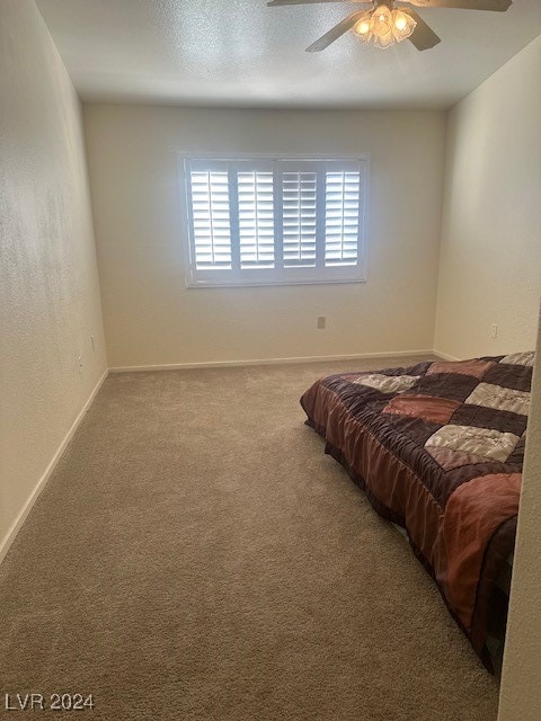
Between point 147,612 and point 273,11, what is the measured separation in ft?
10.9

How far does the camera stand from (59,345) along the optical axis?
9.08ft

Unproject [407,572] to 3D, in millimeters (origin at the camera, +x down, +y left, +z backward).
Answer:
(792, -510, -1641)

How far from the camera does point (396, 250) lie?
15.6 feet

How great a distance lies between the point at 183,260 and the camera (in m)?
4.40

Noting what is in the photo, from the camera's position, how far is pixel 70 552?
5.85ft

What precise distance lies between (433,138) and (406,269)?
1.35m

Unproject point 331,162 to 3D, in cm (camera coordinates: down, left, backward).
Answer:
(-200, -62, -445)

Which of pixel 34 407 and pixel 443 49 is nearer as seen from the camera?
pixel 34 407

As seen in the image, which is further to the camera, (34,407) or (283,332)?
(283,332)

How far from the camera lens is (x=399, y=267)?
15.7 ft

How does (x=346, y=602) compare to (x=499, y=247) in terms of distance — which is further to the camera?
(x=499, y=247)

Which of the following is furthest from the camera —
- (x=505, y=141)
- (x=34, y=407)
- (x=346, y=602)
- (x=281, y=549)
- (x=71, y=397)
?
(x=505, y=141)

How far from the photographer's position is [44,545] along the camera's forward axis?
1.83 metres

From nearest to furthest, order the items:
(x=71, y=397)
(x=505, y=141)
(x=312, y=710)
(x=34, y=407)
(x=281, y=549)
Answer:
(x=312, y=710), (x=281, y=549), (x=34, y=407), (x=71, y=397), (x=505, y=141)

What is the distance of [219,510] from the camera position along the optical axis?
2.06m

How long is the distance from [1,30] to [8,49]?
0.08 meters

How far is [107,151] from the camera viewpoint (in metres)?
4.10

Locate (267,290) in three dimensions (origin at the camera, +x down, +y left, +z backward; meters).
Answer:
(-0.74, 0.03, -4.60)

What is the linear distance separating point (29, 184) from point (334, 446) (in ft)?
7.14

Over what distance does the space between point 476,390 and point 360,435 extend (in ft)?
2.30

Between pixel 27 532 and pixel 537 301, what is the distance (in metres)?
3.59

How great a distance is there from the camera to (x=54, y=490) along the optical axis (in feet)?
7.45
